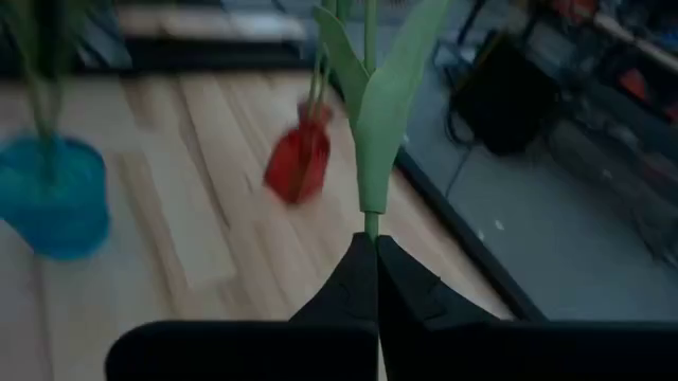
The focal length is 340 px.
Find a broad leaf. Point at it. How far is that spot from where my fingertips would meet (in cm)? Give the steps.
Where the fingertips would meet: pixel (375, 250), depth ≈ 10.9 cm
Broad leaf: pixel (396, 77), depth ≈ 15.0 cm
Ahead = object depth − fingertip depth = 15.0 − 10.9 = 4.1 cm
Right of the fingertips ≈ 1.3 cm
Down from the fingertips ≈ -6.8 cm
Straight-line distance = √(ahead² + right² + down²) = √(4.1² + 1.3² + (-6.8)²) = 8.0 cm
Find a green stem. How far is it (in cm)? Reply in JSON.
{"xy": [371, 216], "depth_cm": 12.3}
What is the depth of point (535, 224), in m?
1.80
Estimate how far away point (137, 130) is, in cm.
36.2
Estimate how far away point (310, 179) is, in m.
0.36
